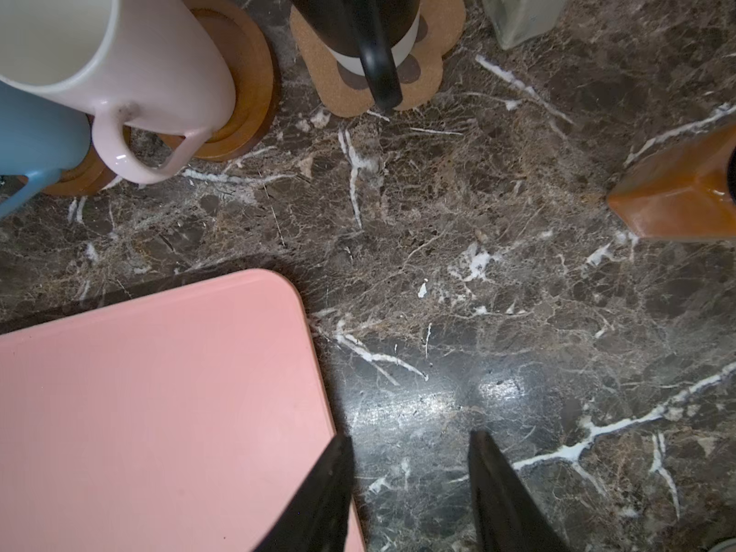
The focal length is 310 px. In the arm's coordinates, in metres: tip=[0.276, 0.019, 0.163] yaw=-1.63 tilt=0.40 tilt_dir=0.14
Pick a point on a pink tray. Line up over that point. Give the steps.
Pink tray: at (137, 406)
Spot straight below the gripper: (424, 325)
Error right in the image ≈ -0.250 m
Error up in the image ≈ -0.070 m
Image right, in the arm's axes = (cos(yaw), sin(yaw)) = (cos(-1.63), sin(-1.63)) = (-0.059, -0.998)
Image up, in the arm's axes = (-sin(yaw), cos(yaw)) = (0.998, -0.059)
Move = error right × image right + error up × image up = -0.250 × (-0.059, -0.998) + (-0.070) × (0.998, -0.059) = (-0.055, 0.254) m
Target = tip + move = (0.276, 0.019) + (-0.055, 0.254) = (0.221, 0.273) m
Length of the move = √((-0.055)² + 0.254²) = 0.260 m
Lined up before the move (within 0.02 m)? 0.260 ≥ 0.02, so no
